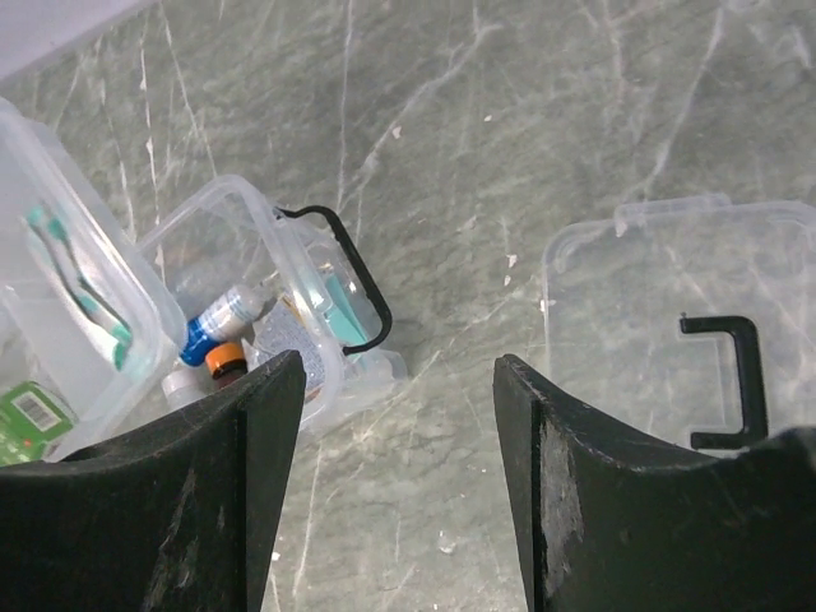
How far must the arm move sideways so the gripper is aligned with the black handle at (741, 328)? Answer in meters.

Should be 0.202 m to the right.

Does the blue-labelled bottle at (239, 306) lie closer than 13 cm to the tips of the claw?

no

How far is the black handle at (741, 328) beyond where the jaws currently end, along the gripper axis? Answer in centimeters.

10.0 cm along the approach axis.

